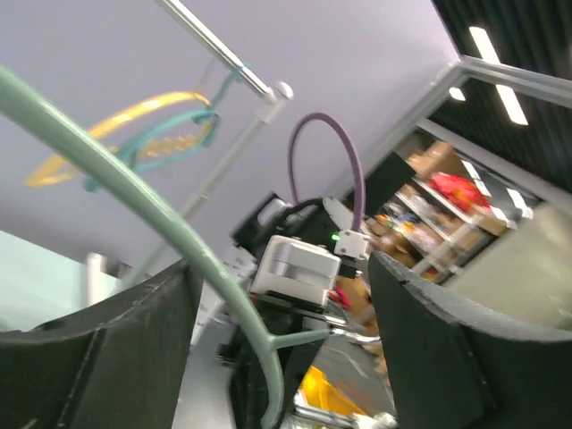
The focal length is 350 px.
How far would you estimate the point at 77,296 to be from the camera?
698 millimetres

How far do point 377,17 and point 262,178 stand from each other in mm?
424

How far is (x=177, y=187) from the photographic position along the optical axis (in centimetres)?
79.0

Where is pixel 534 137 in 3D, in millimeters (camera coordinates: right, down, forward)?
(2288, -747, 3227)

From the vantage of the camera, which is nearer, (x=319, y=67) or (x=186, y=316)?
(x=186, y=316)

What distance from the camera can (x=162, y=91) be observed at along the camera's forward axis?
0.675 meters

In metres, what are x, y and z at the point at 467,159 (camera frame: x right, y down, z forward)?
(2.164, -0.698, 4.198)

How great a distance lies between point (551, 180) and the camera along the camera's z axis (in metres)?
3.531

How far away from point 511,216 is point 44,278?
4.287 m

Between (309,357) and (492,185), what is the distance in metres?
4.411

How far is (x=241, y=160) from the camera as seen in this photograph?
2.621 ft

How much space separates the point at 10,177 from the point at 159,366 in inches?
30.58

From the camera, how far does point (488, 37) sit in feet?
8.351

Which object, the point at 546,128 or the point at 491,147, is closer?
the point at 546,128

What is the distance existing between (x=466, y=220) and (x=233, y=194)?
3.676m

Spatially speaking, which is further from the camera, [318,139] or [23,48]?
[318,139]

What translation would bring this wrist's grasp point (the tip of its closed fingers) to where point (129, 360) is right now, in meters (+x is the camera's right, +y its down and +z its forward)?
(-0.036, 0.016, -0.068)

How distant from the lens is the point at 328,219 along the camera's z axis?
0.318 m

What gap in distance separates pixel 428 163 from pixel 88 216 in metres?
4.057

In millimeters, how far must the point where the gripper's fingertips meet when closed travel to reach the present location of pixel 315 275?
101

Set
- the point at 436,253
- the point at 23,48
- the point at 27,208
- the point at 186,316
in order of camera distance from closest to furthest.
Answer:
the point at 186,316 < the point at 23,48 < the point at 27,208 < the point at 436,253

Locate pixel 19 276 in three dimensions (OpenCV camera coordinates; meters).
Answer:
(-0.498, 0.110, 0.638)

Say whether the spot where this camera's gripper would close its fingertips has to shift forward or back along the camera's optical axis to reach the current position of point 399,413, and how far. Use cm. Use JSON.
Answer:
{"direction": "back", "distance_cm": 3.9}

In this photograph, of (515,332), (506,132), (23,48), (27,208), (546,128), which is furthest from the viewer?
(506,132)

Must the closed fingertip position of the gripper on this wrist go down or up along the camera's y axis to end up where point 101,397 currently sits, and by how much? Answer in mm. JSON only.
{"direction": "down", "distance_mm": 19}

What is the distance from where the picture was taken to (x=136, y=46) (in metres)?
0.623

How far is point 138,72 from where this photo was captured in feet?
2.118
